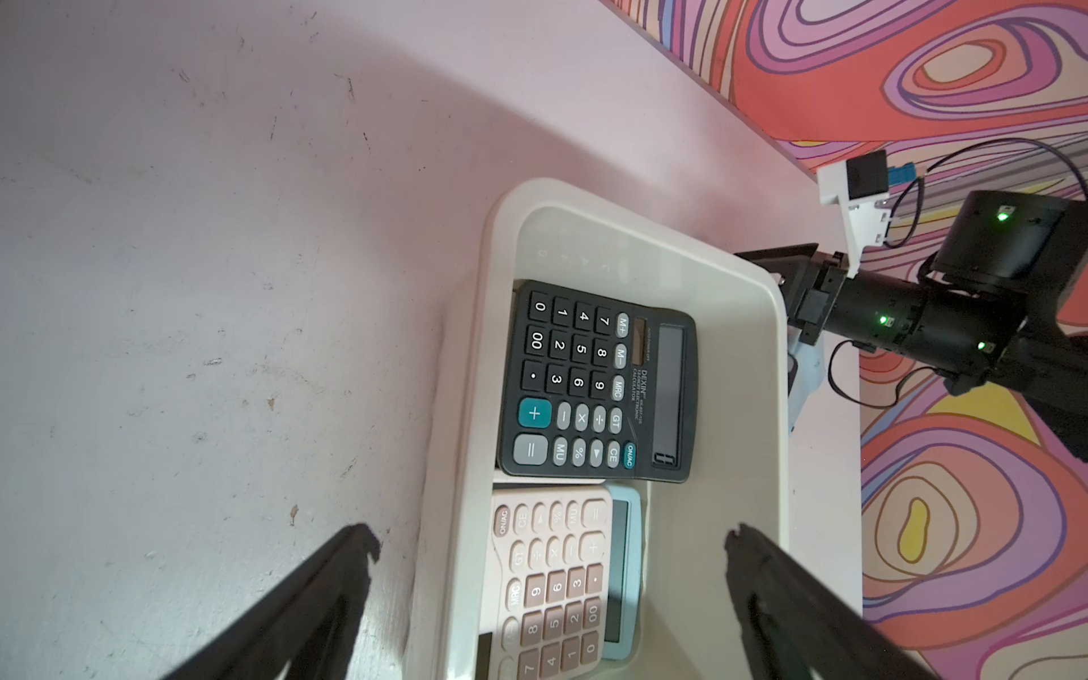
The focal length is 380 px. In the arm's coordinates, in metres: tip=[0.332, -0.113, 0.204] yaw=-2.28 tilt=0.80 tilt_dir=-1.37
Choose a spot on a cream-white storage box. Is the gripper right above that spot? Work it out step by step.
Cream-white storage box: at (464, 447)
Spot straight below the gripper: (476, 503)
Offset right in the image ≈ -0.004 m
Offset up in the image ≈ 0.018 m
Image right, in the arm's axes = (cos(yaw), sin(yaw)) = (cos(-2.28), sin(-2.28)) = (-0.651, -0.759)
Image up, in the arm's axes = (-sin(yaw), cos(yaw)) = (0.759, -0.651)
Move = offset right × image right + offset up × image up = -0.004 × (-0.651, -0.759) + 0.018 × (0.759, -0.651) = (0.016, -0.009) m
Goal = tip + move = (0.332, -0.113) + (0.016, -0.009) = (0.348, -0.122) m
Length of the move = √(0.016² + (-0.009)²) = 0.018 m
Lined up (within 0.02 m)? 0.018 < 0.02, so yes
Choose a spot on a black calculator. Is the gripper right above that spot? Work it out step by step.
Black calculator: at (594, 377)
Spot straight below the gripper: (476, 503)
Offset right in the image ≈ 0.116 m
Offset up in the image ≈ 0.044 m
Image right, in the arm's axes = (cos(yaw), sin(yaw)) = (cos(-2.28), sin(-2.28)) = (-0.651, -0.759)
Image up, in the arm's axes = (-sin(yaw), cos(yaw)) = (0.759, -0.651)
Move = offset right × image right + offset up × image up = 0.116 × (-0.651, -0.759) + 0.044 × (0.759, -0.651) = (-0.042, -0.117) m
Goal = tip + move = (0.332, -0.113) + (-0.042, -0.117) = (0.290, -0.230) m
Length of the move = √((-0.042)² + (-0.117)²) = 0.124 m
Lined up (within 0.02 m)? 0.124 ≥ 0.02, so no
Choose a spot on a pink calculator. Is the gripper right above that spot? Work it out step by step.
Pink calculator: at (553, 583)
Spot straight below the gripper: (476, 503)
Offset right in the image ≈ 0.098 m
Offset up in the image ≈ -0.086 m
Image right, in the arm's axes = (cos(yaw), sin(yaw)) = (cos(-2.28), sin(-2.28)) = (-0.651, -0.759)
Image up, in the arm's axes = (-sin(yaw), cos(yaw)) = (0.759, -0.651)
Move = offset right × image right + offset up × image up = 0.098 × (-0.651, -0.759) + (-0.086) × (0.759, -0.651) = (-0.129, -0.018) m
Goal = tip + move = (0.332, -0.113) + (-0.129, -0.018) = (0.203, -0.131) m
Length of the move = √((-0.129)² + (-0.018)²) = 0.130 m
Lined up (within 0.02 m)? 0.130 ≥ 0.02, so no
